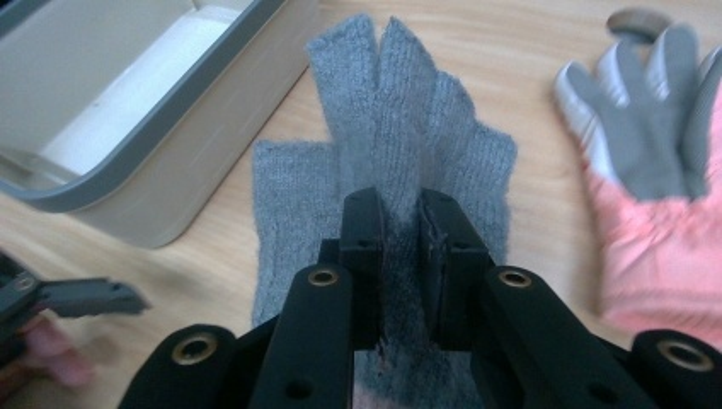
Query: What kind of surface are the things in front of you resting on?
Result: A light wood-look surface.
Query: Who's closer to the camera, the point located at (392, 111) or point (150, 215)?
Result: point located at (392, 111)
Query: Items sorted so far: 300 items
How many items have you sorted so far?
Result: I have sorted 300 items so far.
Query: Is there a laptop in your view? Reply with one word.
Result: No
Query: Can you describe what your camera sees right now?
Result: My gripper's black jaws are closed around, or about to close around, a grey knitted item lying in front of me. A pale container with a grey rim is at the upper left, and a pink and grey glove lies on the right. At the lower left, part of a hand is visible beside another dark gripper-like device.
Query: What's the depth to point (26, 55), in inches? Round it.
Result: 11
